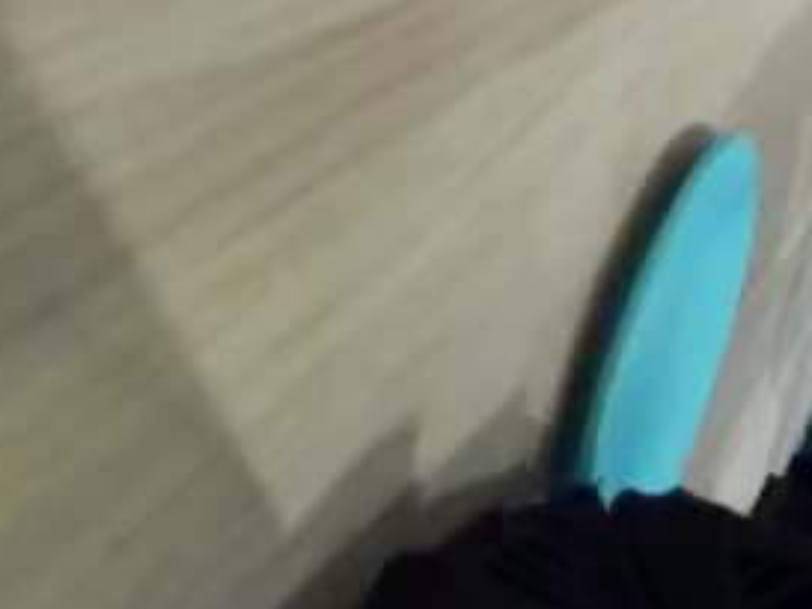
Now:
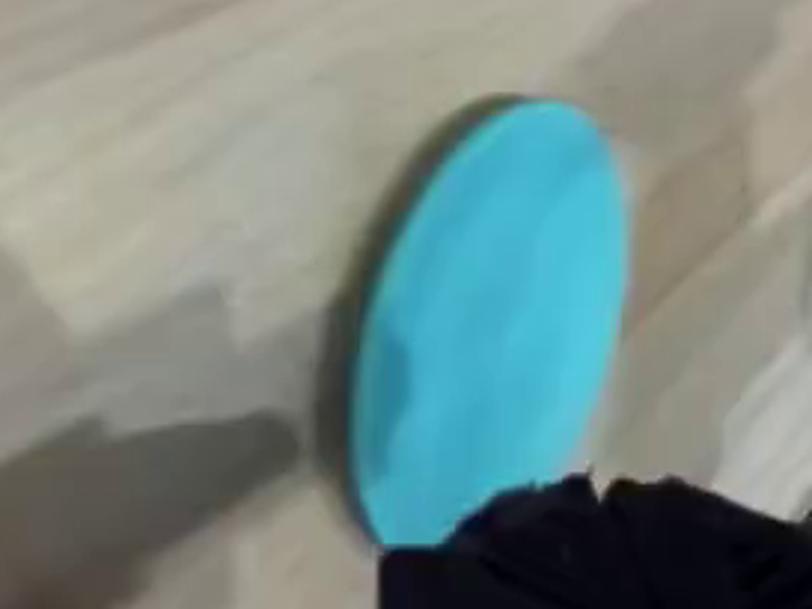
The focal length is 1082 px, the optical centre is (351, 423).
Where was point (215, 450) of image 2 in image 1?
[487, 500]
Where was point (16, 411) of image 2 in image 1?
[389, 465]
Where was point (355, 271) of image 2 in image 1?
[594, 306]
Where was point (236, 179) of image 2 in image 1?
[557, 205]
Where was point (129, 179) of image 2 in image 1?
[502, 201]
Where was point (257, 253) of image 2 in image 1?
[551, 286]
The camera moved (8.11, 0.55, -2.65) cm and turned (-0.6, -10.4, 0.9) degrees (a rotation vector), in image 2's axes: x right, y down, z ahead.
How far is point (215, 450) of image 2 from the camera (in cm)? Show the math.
Same point in image 1: (487, 500)
Lens distortion: small
Corrected for the turn = (487, 500) rotated by (0.6, 10.4, -0.9) degrees = (694, 488)
Disparity in x = 694 - 215 = 479 px
Pixels from centre = 694 - 351 = 343 px
Depth = (focal length * move right - pixels from centre * move ahead) / disparity = (1082 * 8.11 - 343 * (-2.65)) / 479 = (8775.02 - (-908.95)) / 479 = 9683.97 / 479 = 20.2 cm
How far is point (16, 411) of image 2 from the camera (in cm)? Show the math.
Same point in image 1: (389, 465)
Lens distortion: small
Corrected for the turn = (389, 465) rotated by (0.6, 10.4, -0.9) degrees = (590, 452)
Disparity in x = 590 - 16 = 574 px
Pixels from centre = 590 - 351 = 239 px
Depth = (focal length * move right - pixels from centre * move ahead) / disparity = (1082 * 8.11 - 239 * (-2.65)) / 574 = (8775.02 - (-633.35)) / 574 = 9408.37 / 574 = 16.4 cm
